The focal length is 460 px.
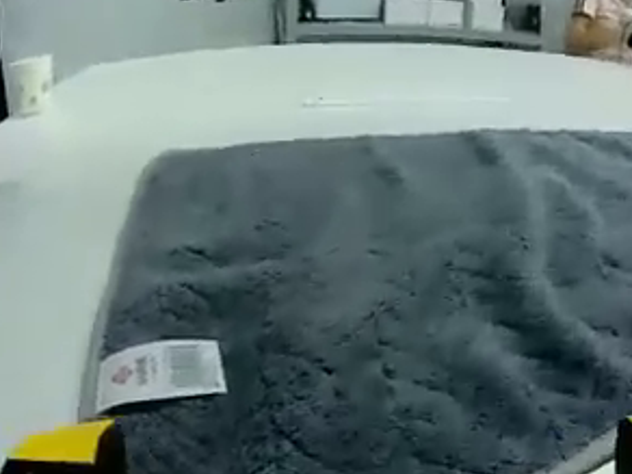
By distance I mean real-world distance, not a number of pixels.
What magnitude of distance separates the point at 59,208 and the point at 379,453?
284 millimetres

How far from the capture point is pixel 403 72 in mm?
720

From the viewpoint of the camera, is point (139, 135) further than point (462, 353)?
Yes

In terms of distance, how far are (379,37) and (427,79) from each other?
2039 millimetres

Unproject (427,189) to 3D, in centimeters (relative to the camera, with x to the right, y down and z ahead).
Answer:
(7.6, -3.3, 30.6)

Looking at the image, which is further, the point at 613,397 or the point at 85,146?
the point at 85,146

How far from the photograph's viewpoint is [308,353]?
0.178 metres

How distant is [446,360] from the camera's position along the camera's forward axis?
17.2 cm

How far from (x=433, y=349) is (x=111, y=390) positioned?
0.425 ft

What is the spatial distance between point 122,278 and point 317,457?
5.66 inches

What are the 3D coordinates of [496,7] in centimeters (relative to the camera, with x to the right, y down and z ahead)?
(107.7, -141.1, 239.0)

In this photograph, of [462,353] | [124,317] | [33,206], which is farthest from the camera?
[33,206]

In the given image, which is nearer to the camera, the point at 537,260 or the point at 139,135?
the point at 537,260

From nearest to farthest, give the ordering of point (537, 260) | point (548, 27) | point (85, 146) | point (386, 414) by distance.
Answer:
1. point (386, 414)
2. point (537, 260)
3. point (85, 146)
4. point (548, 27)

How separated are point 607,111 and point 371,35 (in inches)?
85.11

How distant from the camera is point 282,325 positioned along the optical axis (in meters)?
0.193

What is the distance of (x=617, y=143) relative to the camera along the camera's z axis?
40.9cm

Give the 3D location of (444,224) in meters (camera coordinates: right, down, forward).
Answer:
(0.077, -0.008, 0.266)

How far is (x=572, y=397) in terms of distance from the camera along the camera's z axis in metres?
0.147

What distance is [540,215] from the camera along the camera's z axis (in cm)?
27.1

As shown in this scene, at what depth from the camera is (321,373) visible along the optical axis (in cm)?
16.9

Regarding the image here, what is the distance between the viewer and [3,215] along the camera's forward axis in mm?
298

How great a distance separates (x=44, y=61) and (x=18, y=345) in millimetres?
551
